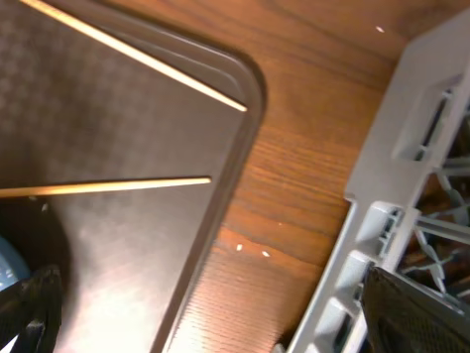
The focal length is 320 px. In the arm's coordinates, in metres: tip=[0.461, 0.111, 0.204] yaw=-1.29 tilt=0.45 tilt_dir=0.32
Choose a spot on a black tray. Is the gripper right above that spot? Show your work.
Black tray: pixel (43, 112)
Going straight down, the gripper lands at: (222, 218)
Offset right in the picture: about -0.173 m
Offset up in the picture: about 0.101 m
Picture right, in the arm's axes = (cos(yaw), sin(yaw)) = (cos(-1.29), sin(-1.29)) = (0.277, -0.961)
Picture up, in the arm's axes = (-sin(yaw), cos(yaw)) = (0.961, 0.277)
Move = offset right * picture right + offset up * picture up = -0.173 * (0.277, -0.961) + 0.101 * (0.961, 0.277) = (0.049, 0.194) m
New position = tip + move = (0.461, 0.111) + (0.049, 0.194) = (0.510, 0.305) m
Length of the move = sqrt(0.049^2 + 0.194^2) = 0.200 m
Lined up (within 0.02 m)? 0.200 >= 0.02, so no
